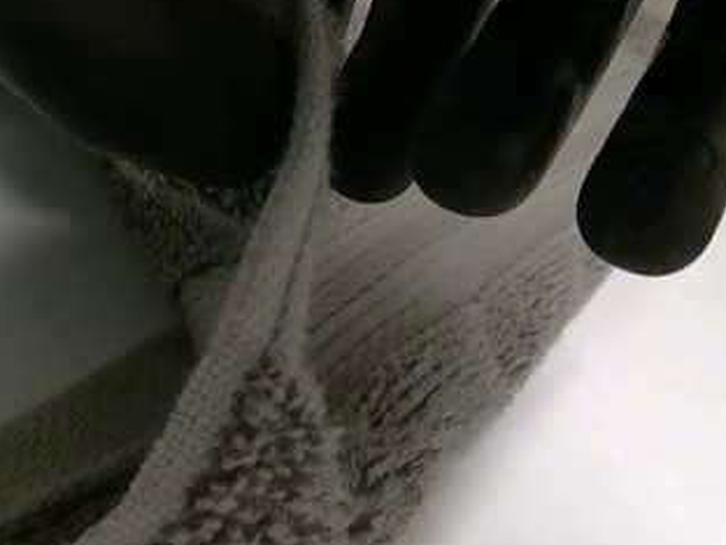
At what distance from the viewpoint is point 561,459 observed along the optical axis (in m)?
0.204

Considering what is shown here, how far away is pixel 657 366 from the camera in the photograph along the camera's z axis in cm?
26.3

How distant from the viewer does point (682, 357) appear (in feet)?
0.920

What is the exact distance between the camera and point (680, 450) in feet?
0.774
